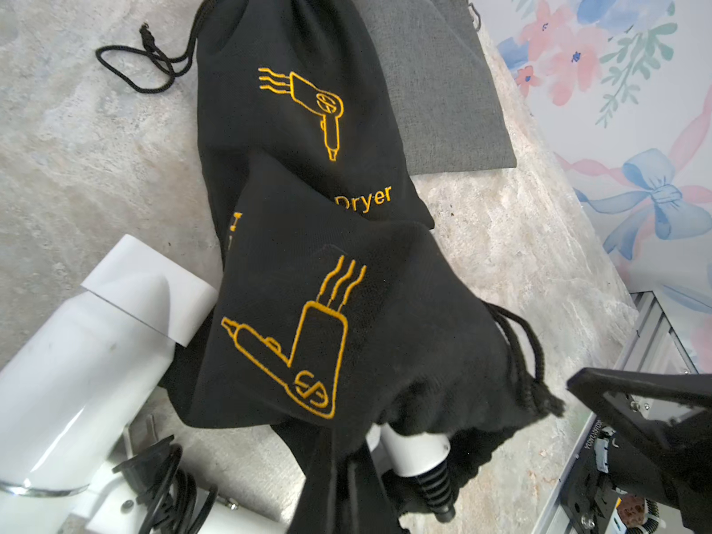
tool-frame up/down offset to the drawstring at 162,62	Up 4.8 in
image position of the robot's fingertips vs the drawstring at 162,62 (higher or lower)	Lower
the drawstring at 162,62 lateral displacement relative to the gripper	Left 6.0 in
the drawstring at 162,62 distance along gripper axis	9.5 in
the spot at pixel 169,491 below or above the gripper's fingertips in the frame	Below
